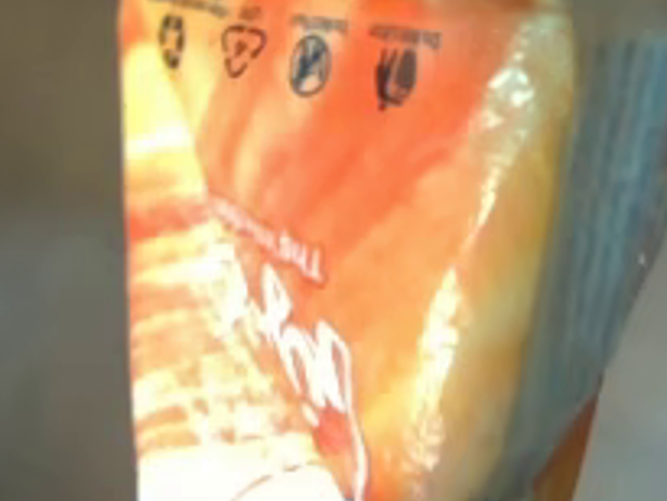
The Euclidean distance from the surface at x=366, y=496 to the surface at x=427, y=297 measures 1.6 cm.
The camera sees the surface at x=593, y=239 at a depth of 7.4 cm.
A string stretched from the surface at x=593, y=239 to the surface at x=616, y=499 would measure 21.7 cm.
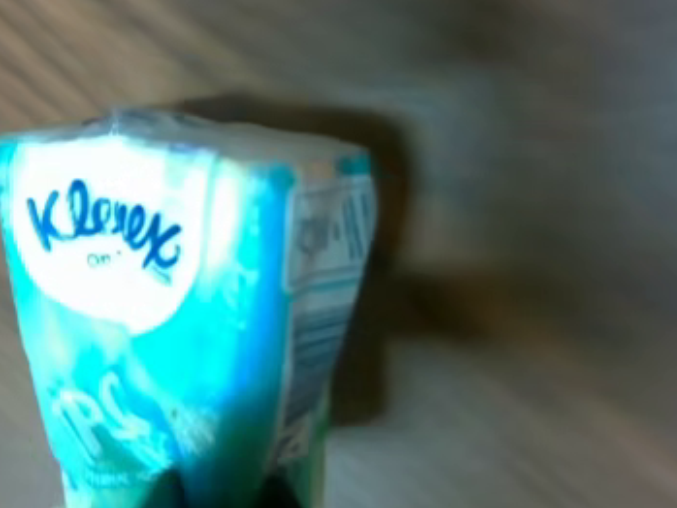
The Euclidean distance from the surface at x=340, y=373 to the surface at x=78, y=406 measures 5.1 cm.
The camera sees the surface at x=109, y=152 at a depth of 8.0 cm.
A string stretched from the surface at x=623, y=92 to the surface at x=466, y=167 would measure 2.4 cm.
